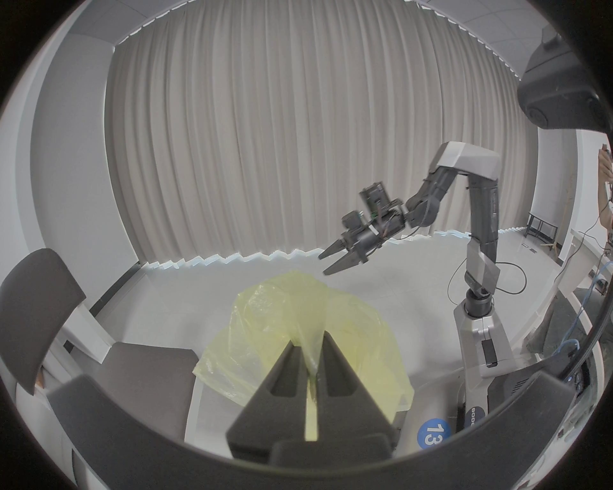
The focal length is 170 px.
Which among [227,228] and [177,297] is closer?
[177,297]

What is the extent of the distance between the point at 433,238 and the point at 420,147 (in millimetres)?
1014

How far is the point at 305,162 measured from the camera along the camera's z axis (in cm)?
122.4

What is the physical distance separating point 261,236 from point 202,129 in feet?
3.496

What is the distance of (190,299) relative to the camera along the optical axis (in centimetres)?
107.6

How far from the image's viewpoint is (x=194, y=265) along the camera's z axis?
1509 mm

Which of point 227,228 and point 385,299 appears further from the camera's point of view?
point 227,228

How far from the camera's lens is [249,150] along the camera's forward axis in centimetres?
113.2

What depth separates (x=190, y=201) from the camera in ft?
4.151

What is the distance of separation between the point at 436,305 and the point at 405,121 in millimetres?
1475

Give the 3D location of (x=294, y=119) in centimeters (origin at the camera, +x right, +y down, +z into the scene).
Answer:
(-10.2, -96.3, 107.0)

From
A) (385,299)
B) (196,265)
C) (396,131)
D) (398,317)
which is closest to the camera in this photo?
(398,317)

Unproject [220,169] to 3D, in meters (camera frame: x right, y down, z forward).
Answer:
(-0.718, -0.633, 1.188)

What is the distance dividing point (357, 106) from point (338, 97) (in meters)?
0.166

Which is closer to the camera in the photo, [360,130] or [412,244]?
[360,130]

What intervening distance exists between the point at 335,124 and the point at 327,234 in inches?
37.11

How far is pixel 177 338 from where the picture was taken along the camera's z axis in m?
0.763

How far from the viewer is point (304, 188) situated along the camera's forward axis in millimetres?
1313

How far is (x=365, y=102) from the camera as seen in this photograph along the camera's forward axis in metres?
1.017

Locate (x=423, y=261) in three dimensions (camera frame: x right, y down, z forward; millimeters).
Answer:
(1046, 138, 1306)

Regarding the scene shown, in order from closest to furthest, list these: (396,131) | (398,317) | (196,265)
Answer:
(398,317), (396,131), (196,265)

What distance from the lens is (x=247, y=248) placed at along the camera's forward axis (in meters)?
1.527

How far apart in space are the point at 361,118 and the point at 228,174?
3.828 ft
